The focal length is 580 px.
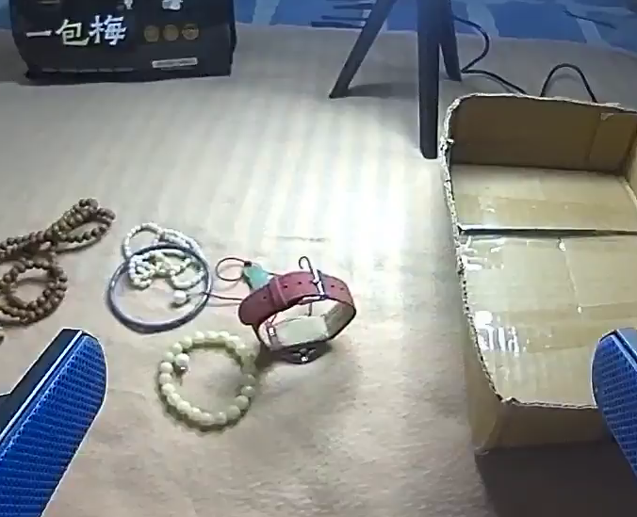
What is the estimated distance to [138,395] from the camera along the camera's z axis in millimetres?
322

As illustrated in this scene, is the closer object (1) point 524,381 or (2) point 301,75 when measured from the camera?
(1) point 524,381

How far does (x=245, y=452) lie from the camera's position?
0.30 m

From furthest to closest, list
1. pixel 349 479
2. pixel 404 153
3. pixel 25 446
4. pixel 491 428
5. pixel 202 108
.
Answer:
pixel 202 108, pixel 404 153, pixel 349 479, pixel 491 428, pixel 25 446

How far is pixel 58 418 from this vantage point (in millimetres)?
91

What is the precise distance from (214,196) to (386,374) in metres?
0.20

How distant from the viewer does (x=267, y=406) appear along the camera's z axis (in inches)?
12.61

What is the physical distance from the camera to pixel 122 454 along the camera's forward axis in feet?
0.97

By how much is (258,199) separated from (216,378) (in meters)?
0.16

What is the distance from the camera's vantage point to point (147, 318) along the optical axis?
0.36 meters

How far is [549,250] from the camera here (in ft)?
1.26

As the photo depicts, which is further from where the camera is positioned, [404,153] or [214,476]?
[404,153]

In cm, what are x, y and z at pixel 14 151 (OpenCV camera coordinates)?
(-28.4, -9.0, 48.1)

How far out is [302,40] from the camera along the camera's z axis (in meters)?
0.61

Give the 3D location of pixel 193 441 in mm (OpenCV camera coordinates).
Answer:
(-68, 102, 304)

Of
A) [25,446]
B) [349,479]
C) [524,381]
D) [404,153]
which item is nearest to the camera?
[25,446]

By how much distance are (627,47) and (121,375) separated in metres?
0.69

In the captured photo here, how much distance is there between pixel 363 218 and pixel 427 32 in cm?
16.4

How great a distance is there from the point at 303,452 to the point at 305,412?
0.080 ft

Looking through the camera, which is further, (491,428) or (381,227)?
(381,227)

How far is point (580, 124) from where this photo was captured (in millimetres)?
421

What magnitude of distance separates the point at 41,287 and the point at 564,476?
0.35m

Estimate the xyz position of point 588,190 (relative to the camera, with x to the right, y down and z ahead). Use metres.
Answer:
(0.215, -0.049, 0.426)
